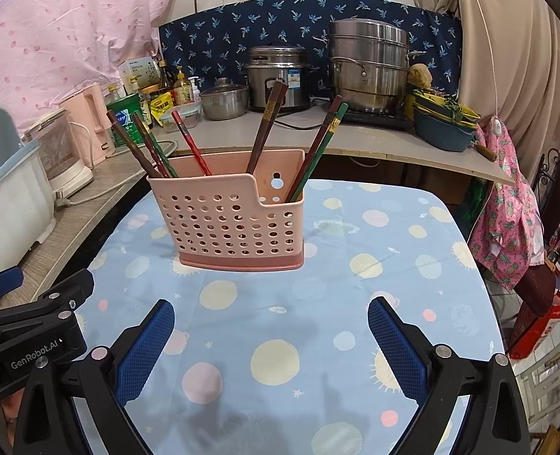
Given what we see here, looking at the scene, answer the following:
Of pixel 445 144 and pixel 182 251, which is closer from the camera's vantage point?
pixel 182 251

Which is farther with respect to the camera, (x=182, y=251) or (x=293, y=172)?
(x=182, y=251)

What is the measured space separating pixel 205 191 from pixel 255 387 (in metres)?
0.214

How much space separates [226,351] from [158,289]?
142mm

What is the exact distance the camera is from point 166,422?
0.550 ft

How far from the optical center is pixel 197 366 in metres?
0.223

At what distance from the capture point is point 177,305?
11.18 inches

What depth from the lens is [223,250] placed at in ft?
1.015

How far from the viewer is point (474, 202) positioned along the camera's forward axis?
0.667 meters

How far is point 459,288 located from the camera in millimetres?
270

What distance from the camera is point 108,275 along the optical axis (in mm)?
320

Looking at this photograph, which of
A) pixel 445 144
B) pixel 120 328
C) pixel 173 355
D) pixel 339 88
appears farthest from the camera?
pixel 339 88

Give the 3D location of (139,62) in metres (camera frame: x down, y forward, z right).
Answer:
(-0.782, 0.788, -0.647)

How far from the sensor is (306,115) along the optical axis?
79.6cm

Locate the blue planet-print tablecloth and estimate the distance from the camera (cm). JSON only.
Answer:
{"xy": [309, 324], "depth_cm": 26.0}

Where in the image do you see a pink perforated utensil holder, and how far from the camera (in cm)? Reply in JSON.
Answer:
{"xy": [231, 223], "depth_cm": 27.8}

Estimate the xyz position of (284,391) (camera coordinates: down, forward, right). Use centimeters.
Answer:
(16.5, 20.2, 0.6)

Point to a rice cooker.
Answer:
(278, 77)

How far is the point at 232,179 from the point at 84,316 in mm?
310

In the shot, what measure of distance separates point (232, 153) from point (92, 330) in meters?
0.320
